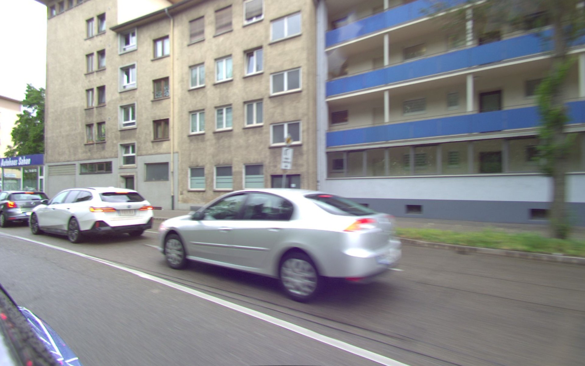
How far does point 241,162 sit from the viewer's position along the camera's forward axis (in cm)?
1726

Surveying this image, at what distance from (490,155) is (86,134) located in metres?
27.8

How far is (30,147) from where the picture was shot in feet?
118

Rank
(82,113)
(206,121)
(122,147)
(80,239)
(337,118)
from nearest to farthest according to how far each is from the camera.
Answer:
(80,239), (337,118), (206,121), (122,147), (82,113)

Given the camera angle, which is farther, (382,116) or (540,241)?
(382,116)

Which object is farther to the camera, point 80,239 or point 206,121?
point 206,121

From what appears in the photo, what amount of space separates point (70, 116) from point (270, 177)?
20.3m

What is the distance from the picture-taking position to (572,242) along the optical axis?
6.75 meters

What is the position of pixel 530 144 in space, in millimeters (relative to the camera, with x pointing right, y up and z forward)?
(9802, 1481, 12268)

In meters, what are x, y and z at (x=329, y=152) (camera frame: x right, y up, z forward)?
(2.20, 1.53, 16.13)

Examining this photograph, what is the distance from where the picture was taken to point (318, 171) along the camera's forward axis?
636 inches

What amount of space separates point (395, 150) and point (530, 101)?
553 cm

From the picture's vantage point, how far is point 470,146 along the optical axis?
43.9 feet

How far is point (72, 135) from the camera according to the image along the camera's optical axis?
25374 mm

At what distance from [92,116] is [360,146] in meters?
21.5

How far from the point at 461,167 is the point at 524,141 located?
243 centimetres

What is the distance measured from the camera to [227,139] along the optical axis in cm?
1781

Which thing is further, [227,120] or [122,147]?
[122,147]

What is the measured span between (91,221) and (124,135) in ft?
54.7

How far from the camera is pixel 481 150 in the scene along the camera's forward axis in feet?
43.1

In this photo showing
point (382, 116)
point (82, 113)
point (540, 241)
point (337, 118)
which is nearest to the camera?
point (540, 241)

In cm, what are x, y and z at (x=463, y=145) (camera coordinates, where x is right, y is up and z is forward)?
(782, 159, 1354)

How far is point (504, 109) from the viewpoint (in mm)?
11593
